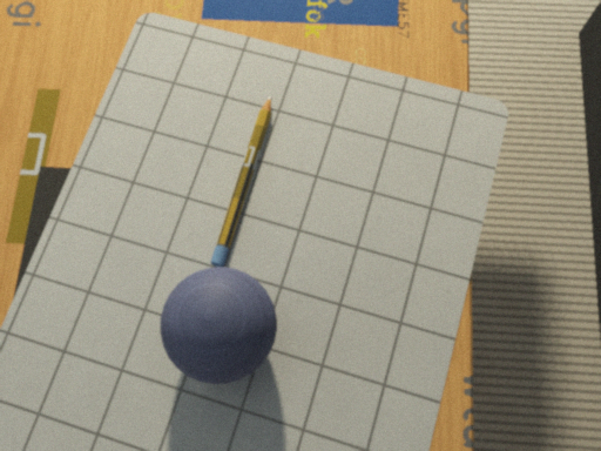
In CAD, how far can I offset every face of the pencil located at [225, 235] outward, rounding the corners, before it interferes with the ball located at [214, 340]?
0.6 in
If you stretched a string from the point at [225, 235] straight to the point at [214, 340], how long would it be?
3.8 in
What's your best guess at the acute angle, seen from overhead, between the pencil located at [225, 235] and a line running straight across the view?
75°
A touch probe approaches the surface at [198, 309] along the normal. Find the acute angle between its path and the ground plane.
78°
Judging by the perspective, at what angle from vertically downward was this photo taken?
17°
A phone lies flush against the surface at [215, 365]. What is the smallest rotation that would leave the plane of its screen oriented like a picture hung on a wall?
41°
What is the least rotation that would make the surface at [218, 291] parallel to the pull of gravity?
64°
